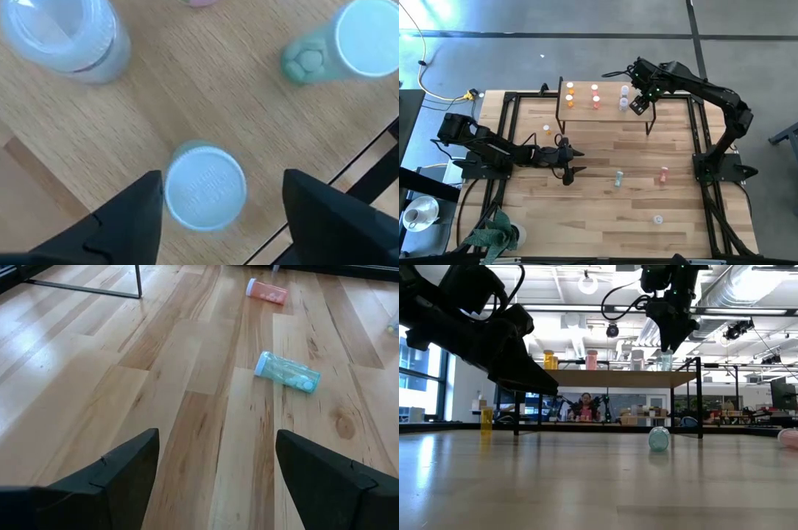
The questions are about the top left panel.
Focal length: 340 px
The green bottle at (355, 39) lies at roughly 10.6 cm from the camera.
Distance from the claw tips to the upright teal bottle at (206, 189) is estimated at 0.9 cm.
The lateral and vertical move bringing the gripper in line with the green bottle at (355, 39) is 4.0 cm to the right and 4.4 cm up.
